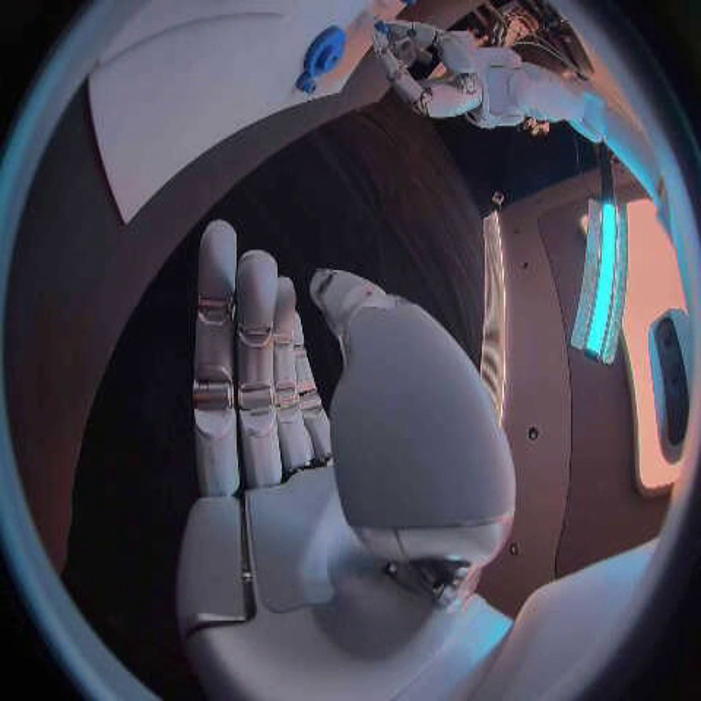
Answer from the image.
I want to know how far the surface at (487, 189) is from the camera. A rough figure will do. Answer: roughly 201 centimeters
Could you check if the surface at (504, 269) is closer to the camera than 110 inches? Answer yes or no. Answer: yes
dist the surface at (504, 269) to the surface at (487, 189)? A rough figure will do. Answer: roughly 106 centimeters
